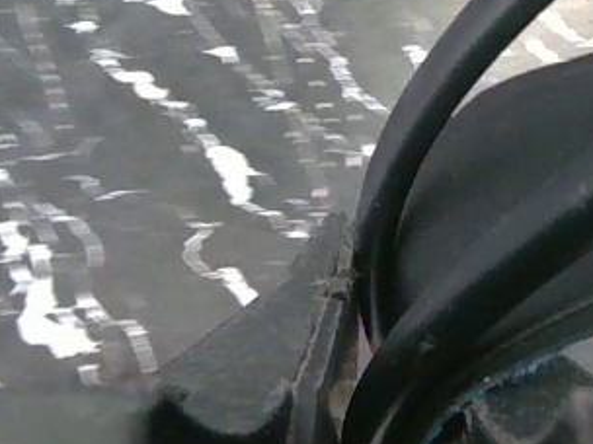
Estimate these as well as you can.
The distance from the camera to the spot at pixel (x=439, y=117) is 4.0 in.
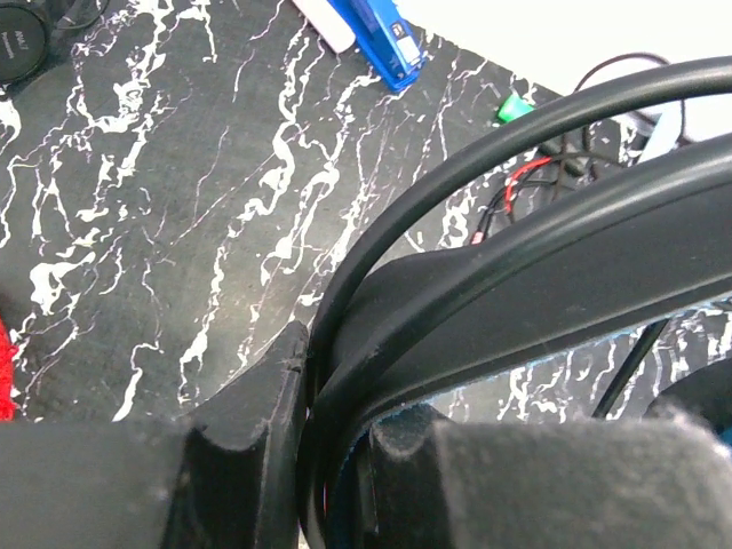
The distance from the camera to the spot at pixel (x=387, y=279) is 4.4 in.
